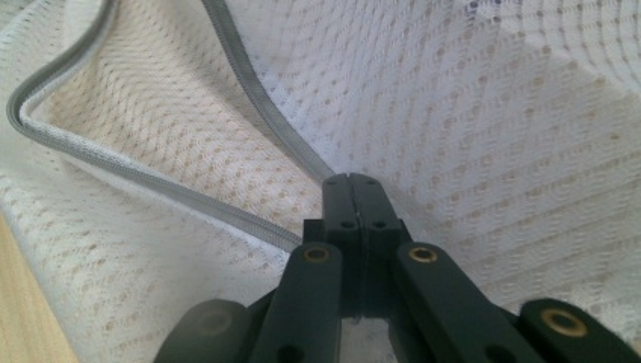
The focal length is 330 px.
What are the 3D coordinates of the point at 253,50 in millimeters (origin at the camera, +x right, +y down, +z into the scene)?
(-33, -64, 160)

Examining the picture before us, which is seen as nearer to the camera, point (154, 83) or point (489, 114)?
point (489, 114)

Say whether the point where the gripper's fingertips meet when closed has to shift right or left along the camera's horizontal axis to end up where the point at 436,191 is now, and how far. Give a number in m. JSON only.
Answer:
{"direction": "right", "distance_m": 0.027}

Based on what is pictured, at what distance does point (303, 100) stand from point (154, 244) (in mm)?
81

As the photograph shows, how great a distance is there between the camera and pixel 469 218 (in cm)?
9.6

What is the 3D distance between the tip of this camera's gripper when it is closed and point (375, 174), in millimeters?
15

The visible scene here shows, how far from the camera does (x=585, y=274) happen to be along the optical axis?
0.087 m

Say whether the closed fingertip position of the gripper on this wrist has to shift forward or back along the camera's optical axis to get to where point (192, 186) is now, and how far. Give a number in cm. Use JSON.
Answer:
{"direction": "forward", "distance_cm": 2.3}

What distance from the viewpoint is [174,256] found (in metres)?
0.112

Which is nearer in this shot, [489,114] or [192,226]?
[489,114]

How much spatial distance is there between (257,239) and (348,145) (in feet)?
0.158

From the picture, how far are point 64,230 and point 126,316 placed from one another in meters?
0.044

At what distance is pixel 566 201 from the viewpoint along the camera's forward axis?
0.287 ft

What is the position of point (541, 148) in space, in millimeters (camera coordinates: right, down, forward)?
(61, -9, 89)

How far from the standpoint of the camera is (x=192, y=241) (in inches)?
4.78

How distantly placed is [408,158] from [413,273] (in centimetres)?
5.1

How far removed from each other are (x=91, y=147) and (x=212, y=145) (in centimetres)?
6.0

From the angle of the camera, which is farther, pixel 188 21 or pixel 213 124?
pixel 188 21

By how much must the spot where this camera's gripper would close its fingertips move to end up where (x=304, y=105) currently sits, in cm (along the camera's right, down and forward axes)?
(-1.5, -3.9, 2.9)

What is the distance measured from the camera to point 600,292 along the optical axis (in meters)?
0.086

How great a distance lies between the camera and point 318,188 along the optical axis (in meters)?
0.122

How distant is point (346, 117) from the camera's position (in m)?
0.126

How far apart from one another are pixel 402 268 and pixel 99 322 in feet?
0.273

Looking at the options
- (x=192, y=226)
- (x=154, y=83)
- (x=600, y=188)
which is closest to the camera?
(x=600, y=188)

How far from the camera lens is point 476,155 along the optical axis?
0.095 metres

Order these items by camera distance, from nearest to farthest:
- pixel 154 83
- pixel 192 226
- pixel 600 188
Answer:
pixel 600 188 < pixel 192 226 < pixel 154 83

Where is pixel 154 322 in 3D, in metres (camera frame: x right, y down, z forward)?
(-0.045, 0.039, 0.090)
